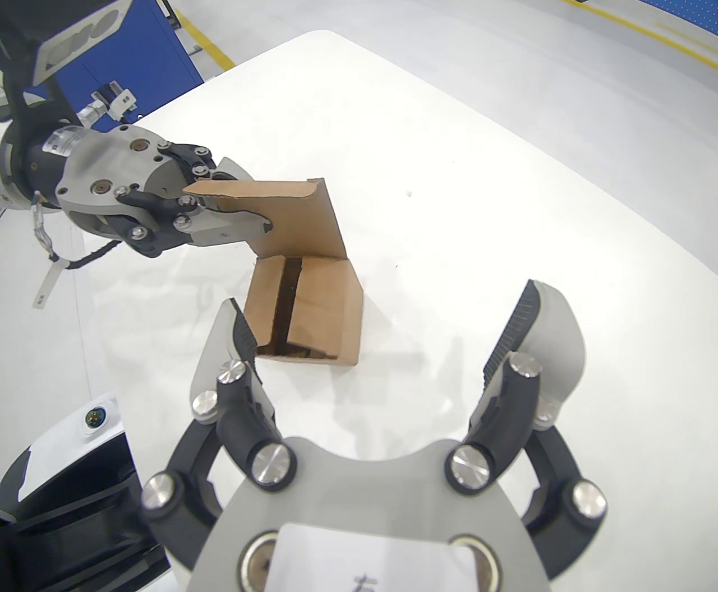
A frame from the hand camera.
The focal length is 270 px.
How far do you reckon the carton @ <306, 313> is from the spot at <454, 301>, in cm? Tell me briefly. -> They're about 15.9 centimetres apart.
How far do you reckon the spot at <590, 171> is from the spot at <364, 440>, in cm? Tell me briefly. -> They're about 153.6 centimetres apart.
How far do you reckon the spot at <144, 269> is from the spot at <449, 374>, in cm? Tell me briefly. -> They're about 39.8 centimetres apart.
How far do you reckon the spot at <275, 314> is from the spot at <192, 373>, in cm? Tell me briefly. -> They're about 15.8 centimetres apart.
Can you see whether the spot at <192, 373> or the carton @ <306, 313> is farther from the camera? Tell me briefly. -> The spot at <192, 373>, by depth.
Range to the spot at <275, 314>, in cm? Tell me briefly. -> Roughly 19.7 centimetres.
Where along the depth axis is the spot at <144, 269>, counting from the camera, in cm? Tell me briefly. -> Roughly 33.6 centimetres.
How far away does the spot at <364, 440> sit from the point where this was shot, in cm? Tell me briefly. -> 23.4 centimetres.
